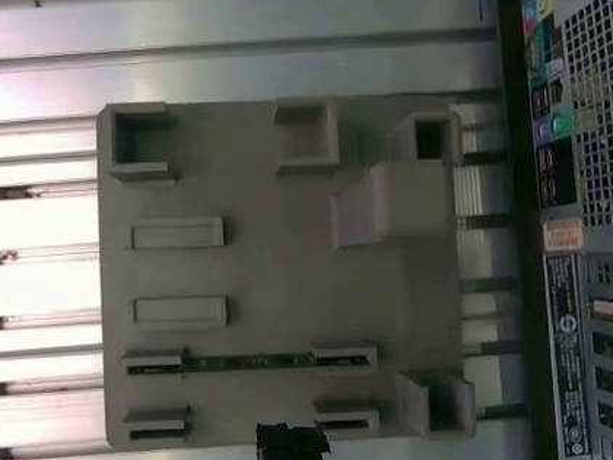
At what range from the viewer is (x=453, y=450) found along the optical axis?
1.196 ft

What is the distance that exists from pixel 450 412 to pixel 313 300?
9.9cm

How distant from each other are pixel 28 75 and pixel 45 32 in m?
0.03

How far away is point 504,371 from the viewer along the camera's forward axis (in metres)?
0.37

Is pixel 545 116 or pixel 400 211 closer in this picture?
pixel 400 211

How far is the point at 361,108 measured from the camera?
358 mm

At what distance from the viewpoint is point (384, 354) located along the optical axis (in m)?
0.35

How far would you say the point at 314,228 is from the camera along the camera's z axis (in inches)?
13.83

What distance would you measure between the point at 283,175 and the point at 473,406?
6.60 inches

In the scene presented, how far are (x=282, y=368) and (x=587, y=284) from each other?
0.603 ft

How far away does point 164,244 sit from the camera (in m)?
0.33

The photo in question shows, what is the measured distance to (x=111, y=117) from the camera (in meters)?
0.30

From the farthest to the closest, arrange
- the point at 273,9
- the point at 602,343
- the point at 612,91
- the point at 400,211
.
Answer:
the point at 273,9
the point at 602,343
the point at 612,91
the point at 400,211

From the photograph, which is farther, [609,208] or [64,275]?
[64,275]

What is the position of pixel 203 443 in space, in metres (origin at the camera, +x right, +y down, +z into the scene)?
(-0.062, 0.128, 0.341)

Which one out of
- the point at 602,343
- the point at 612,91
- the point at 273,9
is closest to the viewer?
the point at 612,91

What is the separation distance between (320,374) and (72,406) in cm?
15.2

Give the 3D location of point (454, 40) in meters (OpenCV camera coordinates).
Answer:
(0.093, -0.120, 0.375)

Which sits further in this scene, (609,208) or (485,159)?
(485,159)

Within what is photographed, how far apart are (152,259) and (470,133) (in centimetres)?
21.2

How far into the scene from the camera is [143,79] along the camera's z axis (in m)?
0.35

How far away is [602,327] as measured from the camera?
338mm

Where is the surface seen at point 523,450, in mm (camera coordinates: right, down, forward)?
(134, 137, 370)
